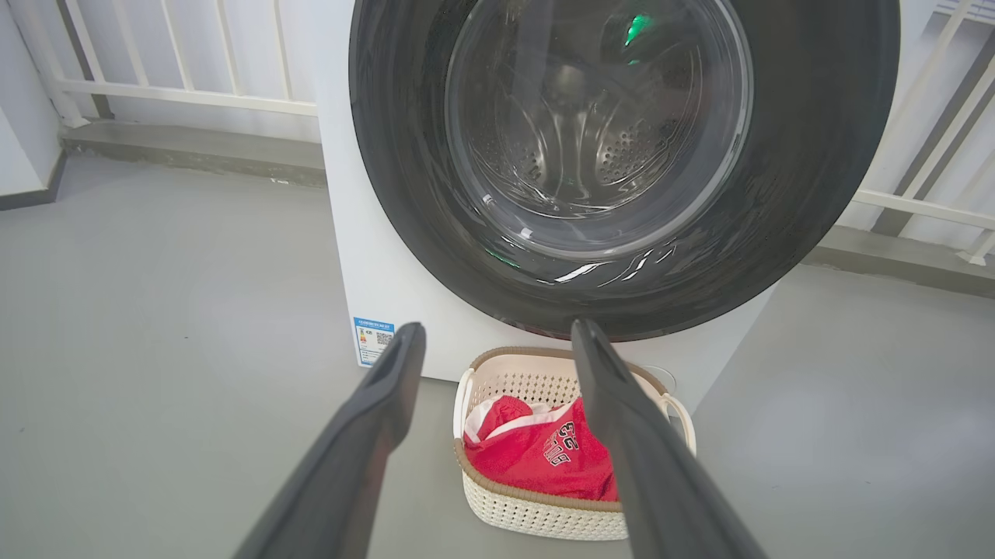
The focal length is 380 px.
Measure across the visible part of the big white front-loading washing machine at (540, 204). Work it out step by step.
Actual span ≈ 57.1 cm
Edge pixels: (332, 204), (845, 204)
Span in the image = 845 - 332 = 513 px
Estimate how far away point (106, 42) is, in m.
1.160
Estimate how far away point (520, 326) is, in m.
0.508
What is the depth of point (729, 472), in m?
0.597
